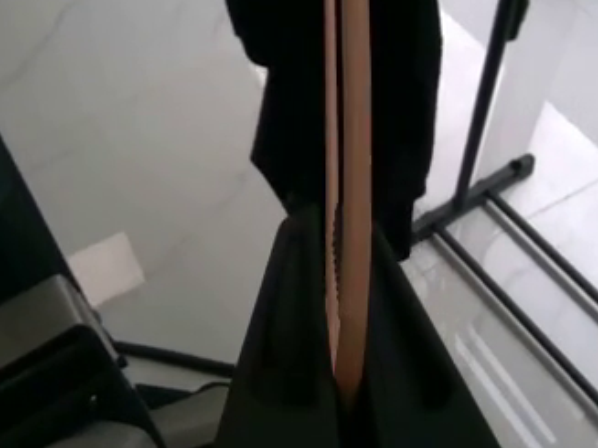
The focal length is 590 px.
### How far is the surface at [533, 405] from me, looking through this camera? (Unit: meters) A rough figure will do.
1.03 meters

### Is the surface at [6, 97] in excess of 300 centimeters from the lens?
no

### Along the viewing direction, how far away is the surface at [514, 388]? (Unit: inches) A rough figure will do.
41 inches

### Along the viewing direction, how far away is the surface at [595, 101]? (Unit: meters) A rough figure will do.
1.37 meters

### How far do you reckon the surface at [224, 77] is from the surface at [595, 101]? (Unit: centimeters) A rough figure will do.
88 centimeters

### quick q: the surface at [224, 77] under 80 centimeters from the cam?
no

